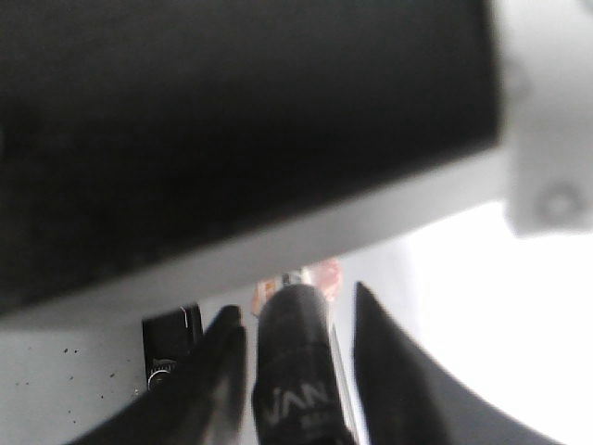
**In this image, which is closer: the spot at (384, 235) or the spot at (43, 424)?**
the spot at (384, 235)

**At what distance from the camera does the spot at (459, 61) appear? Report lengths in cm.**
15.1 centimetres

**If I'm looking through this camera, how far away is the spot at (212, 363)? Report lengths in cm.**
8.4 centimetres

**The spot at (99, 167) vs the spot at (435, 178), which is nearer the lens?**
the spot at (99, 167)

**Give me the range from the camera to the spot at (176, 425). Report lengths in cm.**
6.6 centimetres

